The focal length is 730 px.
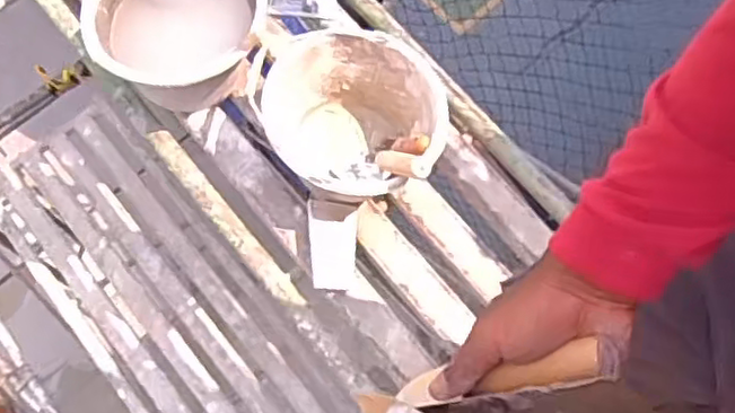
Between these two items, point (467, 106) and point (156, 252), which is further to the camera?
point (156, 252)

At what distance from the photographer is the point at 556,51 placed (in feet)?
5.305

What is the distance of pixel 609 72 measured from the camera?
4.986 ft

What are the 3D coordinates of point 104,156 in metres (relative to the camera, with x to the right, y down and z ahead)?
(-0.807, -0.154, 2.174)

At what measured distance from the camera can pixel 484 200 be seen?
128.1 cm

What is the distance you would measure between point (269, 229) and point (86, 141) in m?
1.214

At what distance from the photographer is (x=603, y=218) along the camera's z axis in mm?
434

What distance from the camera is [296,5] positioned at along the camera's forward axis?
1342mm

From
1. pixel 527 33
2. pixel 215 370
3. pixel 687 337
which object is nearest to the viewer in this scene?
pixel 687 337

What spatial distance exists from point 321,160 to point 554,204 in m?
0.418

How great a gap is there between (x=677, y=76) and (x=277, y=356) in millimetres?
1772

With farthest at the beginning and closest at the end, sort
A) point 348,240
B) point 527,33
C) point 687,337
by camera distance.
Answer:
point 527,33 → point 348,240 → point 687,337

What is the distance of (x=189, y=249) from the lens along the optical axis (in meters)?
2.136

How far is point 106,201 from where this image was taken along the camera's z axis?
2.148m

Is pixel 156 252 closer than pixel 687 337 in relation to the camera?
No

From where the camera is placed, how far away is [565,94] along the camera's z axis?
1679 millimetres

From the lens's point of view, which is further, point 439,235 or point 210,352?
point 210,352

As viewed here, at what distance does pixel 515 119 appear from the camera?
1860 mm

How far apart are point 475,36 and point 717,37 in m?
1.454

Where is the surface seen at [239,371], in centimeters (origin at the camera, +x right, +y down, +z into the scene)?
(-35.7, 46.2, 202.0)

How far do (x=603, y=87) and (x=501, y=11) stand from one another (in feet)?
0.948

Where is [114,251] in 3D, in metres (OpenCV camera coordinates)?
(-0.747, 0.132, 2.103)

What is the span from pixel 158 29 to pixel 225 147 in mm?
231
